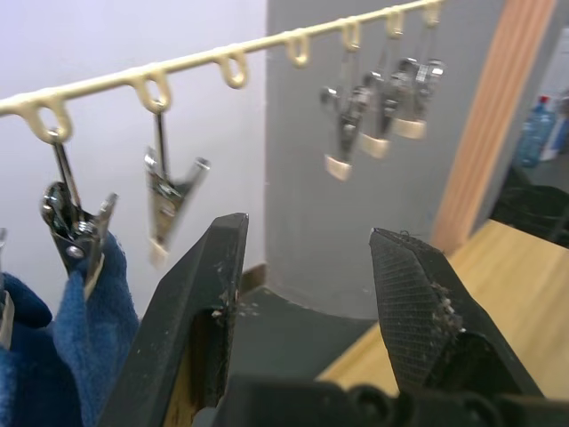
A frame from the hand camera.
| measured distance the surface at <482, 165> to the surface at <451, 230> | 11.3 cm |
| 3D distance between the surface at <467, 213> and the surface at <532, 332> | 17.1 cm |
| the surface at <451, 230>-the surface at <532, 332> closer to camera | The surface at <532, 332> |
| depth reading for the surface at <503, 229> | 48.6 cm |
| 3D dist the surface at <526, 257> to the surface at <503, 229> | 5.9 cm |
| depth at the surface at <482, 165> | 42.5 cm |
